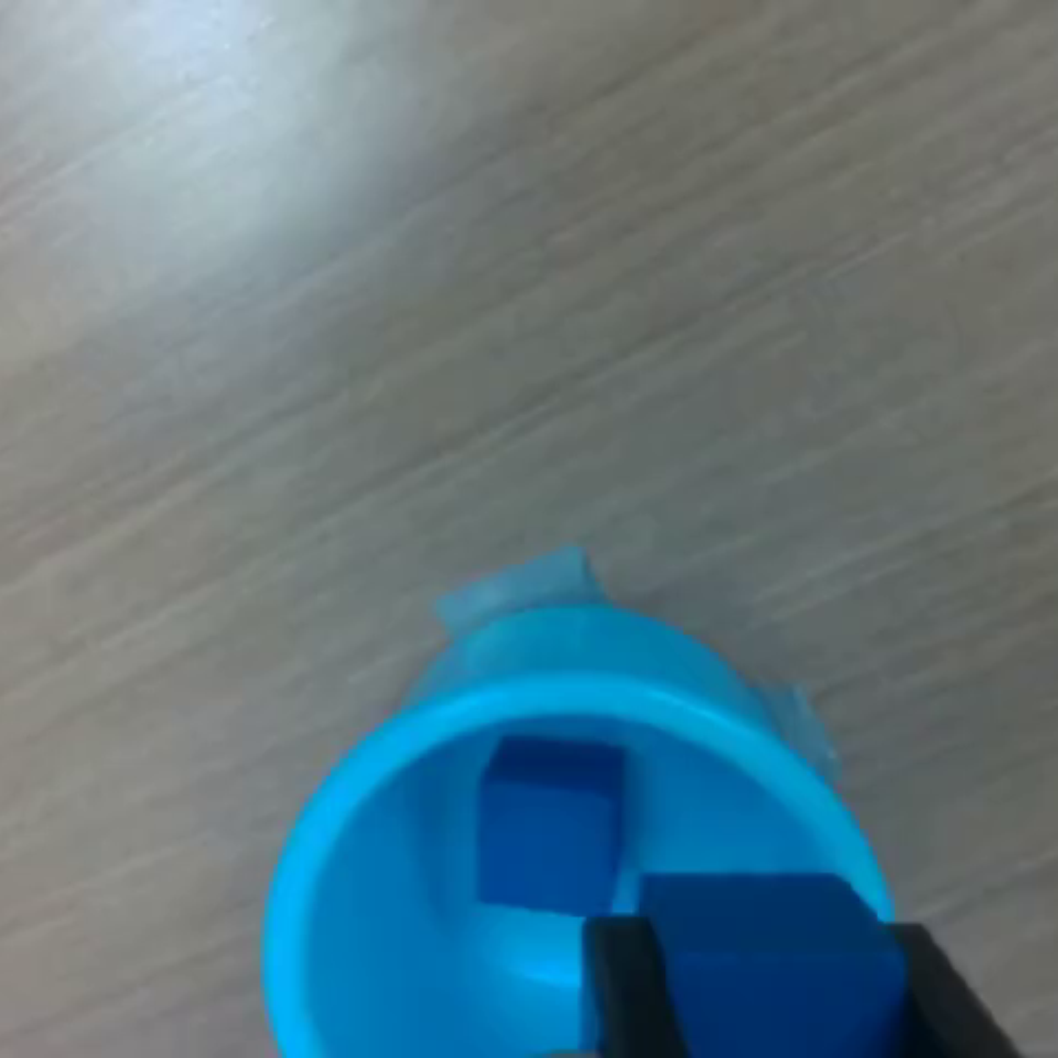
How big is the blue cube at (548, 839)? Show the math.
True size ≈ 3.3 cm
Opposite edges: (545, 909), (554, 742)
Apparent size = sqrt((554 - 545)^2 + (909 - 742)^2) = 167 px
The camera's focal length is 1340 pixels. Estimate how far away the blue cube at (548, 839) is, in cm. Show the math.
Depth = focal length * true size / apparent size = 1340 * 3.3 / 167 = 26.5 cm
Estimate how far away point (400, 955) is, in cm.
26.2
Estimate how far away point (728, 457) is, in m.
0.268
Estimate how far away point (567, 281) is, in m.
0.263
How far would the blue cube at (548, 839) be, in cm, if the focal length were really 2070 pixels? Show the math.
Depth = focal length * true size / apparent size = 2070 * 3.3 / 167 = 40.9 cm
